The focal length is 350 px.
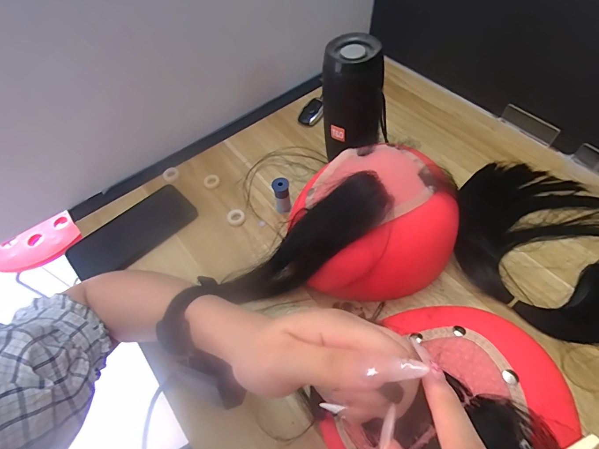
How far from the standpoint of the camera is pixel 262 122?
0.584m

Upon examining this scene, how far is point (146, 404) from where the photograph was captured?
62.7 centimetres

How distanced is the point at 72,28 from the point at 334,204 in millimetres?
235

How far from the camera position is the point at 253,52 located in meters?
0.487

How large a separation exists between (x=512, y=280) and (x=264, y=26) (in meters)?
0.445

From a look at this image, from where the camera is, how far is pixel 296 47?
552 mm

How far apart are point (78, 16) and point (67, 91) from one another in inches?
4.10

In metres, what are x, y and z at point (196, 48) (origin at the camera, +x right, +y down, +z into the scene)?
(-0.116, -0.198, 0.389)

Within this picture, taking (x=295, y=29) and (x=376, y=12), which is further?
(x=376, y=12)

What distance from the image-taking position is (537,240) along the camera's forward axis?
1.398 ft

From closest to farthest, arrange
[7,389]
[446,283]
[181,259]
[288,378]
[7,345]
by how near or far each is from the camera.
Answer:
[288,378], [7,389], [7,345], [446,283], [181,259]

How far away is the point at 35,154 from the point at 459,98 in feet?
1.950

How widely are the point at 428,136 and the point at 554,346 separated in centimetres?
31.4

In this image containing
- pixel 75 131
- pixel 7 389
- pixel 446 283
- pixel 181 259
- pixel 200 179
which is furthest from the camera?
pixel 200 179

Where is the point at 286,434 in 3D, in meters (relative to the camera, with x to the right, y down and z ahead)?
(-0.013, 0.196, 0.324)

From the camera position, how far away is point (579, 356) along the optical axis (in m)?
0.351

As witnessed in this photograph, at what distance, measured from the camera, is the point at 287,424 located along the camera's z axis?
0.329 m

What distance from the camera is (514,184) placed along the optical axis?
47.7 centimetres

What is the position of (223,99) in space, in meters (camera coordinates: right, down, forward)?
(-0.114, -0.187, 0.518)

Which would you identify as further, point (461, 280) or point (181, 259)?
point (181, 259)

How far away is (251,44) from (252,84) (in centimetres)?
7.3

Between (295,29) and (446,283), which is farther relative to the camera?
(295,29)

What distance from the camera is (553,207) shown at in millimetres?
455
